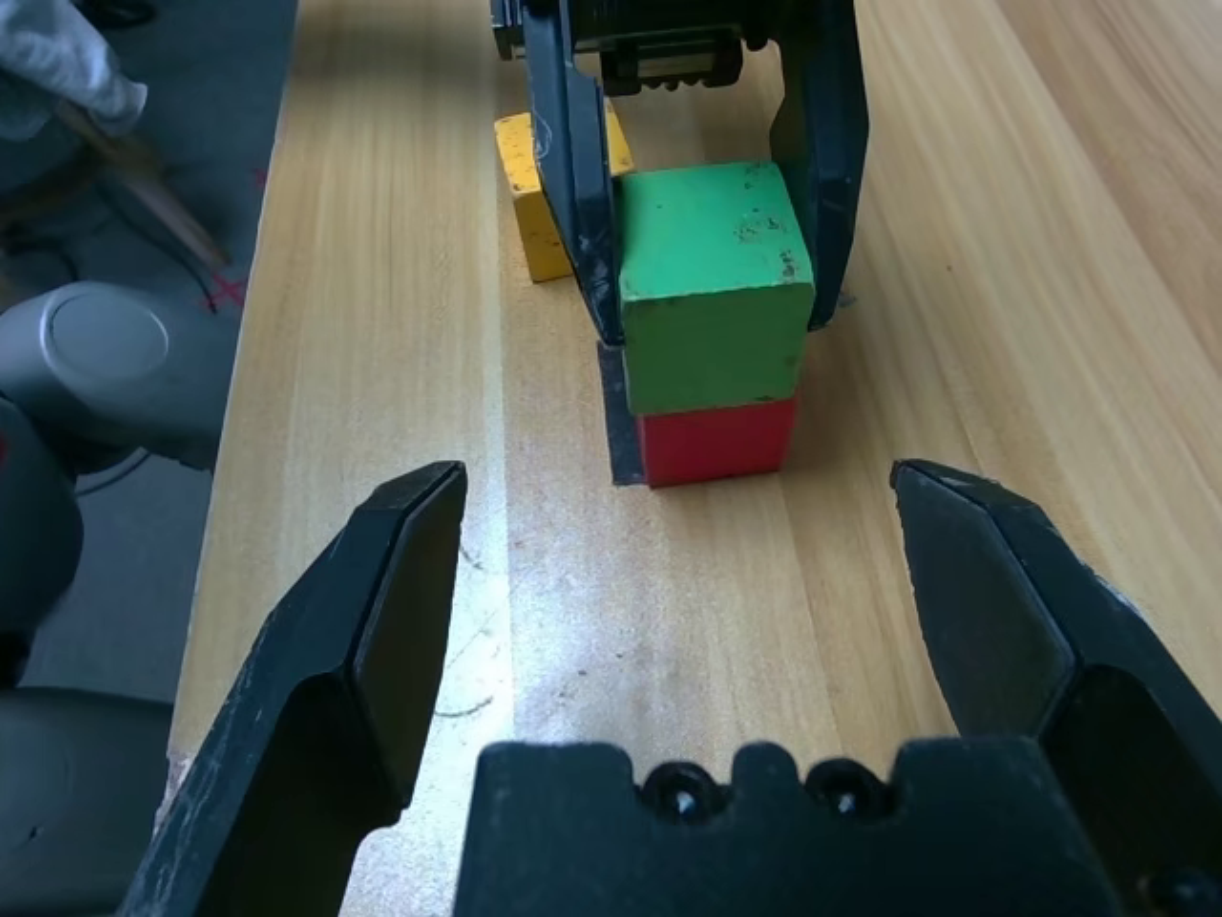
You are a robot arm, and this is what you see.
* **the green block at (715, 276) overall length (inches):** 2.2
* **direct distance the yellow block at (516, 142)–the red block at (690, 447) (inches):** 4.5
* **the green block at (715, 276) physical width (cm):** 3.8
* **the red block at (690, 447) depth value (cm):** 20.1
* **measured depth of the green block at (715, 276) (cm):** 15.1
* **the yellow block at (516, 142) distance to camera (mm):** 238
